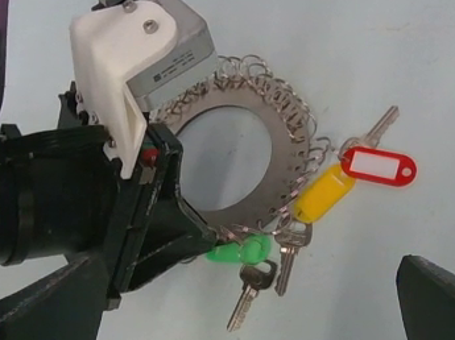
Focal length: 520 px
Q1. After a pan to centre the red plastic tag @ column 364, row 164 that goes twice as far as needed, on which side of centre does the red plastic tag @ column 364, row 164 end up, right or left?
A1. left

Q2. After spinning the image half a turn, is the yellow tag @ column 333, row 185 on the right-hand side?
A2. no

Q3. In a horizontally flipped print of this photo, which half, right or left, should you tell a friend to check for the red plastic tag @ column 364, row 164?
A3. left

